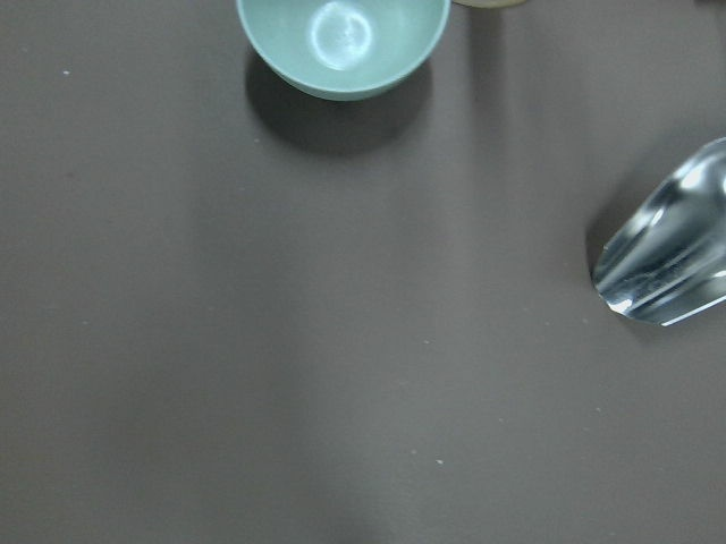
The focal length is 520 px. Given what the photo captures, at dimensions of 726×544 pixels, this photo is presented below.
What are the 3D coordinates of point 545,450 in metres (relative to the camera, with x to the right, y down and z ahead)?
(0.125, 0.125, 0.364)

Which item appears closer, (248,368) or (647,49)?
(248,368)

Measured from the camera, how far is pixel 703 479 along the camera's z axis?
36.7 cm

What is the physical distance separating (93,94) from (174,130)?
0.203 ft

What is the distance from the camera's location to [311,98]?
1.222 ft

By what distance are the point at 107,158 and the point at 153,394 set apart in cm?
16.7

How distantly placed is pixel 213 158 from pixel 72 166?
0.097 m

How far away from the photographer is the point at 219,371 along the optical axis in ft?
1.173

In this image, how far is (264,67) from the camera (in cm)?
37.3

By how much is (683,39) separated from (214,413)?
1.418 ft

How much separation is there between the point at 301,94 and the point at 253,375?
200 mm

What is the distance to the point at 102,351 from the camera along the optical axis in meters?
0.355

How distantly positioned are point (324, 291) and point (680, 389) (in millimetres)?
260

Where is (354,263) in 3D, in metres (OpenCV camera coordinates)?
(-0.007, -0.005, 0.366)

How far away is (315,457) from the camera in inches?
14.04

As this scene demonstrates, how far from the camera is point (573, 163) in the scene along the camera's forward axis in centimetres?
37.6

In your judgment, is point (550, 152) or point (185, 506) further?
point (550, 152)

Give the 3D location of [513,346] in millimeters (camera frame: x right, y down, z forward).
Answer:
(104, 53, 367)

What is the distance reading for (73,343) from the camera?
35.5 cm

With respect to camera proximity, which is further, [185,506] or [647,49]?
[647,49]

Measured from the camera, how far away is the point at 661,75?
0.383 m
